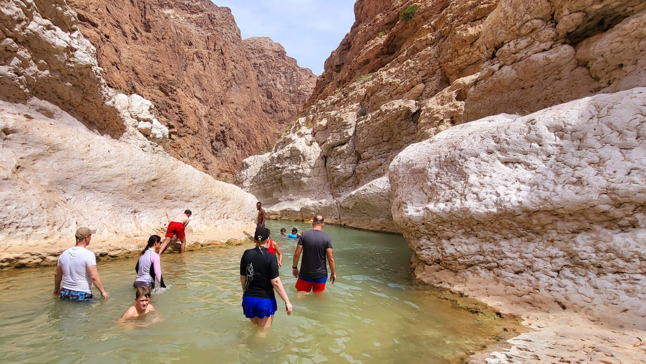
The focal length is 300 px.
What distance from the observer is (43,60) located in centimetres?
790

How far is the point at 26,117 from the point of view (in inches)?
289

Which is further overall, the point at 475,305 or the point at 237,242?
the point at 237,242

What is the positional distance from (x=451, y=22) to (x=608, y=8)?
1256 cm

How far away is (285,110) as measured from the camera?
67.7 metres

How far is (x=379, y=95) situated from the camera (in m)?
21.2

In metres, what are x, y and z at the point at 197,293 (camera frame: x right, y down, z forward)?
(-2.41, 2.11, 5.32)

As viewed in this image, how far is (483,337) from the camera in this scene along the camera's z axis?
4.25 metres

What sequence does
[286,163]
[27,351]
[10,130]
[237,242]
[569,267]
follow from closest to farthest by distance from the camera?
1. [27,351]
2. [569,267]
3. [10,130]
4. [237,242]
5. [286,163]

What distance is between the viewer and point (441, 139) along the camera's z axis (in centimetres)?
773

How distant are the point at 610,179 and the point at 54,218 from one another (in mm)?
10816

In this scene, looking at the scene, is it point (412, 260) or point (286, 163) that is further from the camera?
point (286, 163)

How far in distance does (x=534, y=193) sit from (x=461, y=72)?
1343 centimetres

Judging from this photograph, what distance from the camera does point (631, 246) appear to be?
467 cm

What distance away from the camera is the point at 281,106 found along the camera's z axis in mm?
67032

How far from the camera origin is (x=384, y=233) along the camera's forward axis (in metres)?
15.8

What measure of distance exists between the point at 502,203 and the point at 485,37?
6.80 meters

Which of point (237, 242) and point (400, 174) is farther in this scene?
point (237, 242)

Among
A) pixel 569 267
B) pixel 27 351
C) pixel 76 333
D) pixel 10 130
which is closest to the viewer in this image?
pixel 27 351

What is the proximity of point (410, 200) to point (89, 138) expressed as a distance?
31.2 feet

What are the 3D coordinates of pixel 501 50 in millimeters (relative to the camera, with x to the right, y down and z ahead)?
(4966, -3784, 9451)

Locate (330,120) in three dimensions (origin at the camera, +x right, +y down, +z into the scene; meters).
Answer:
(0.25, -4.91, 24.16)

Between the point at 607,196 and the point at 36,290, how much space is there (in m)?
9.06
